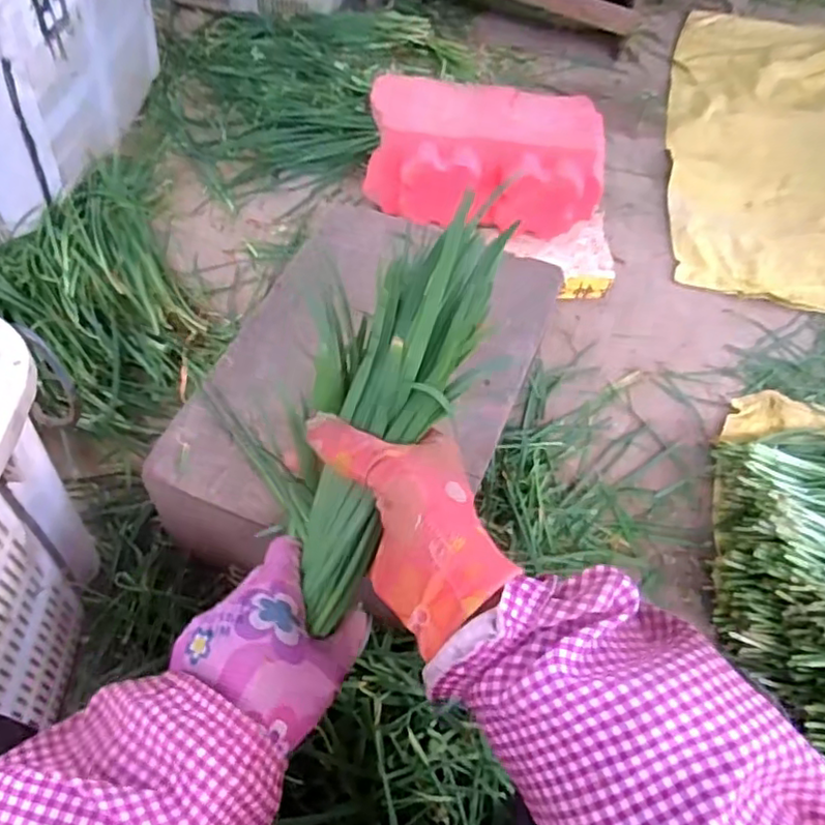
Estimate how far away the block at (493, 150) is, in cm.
99.9
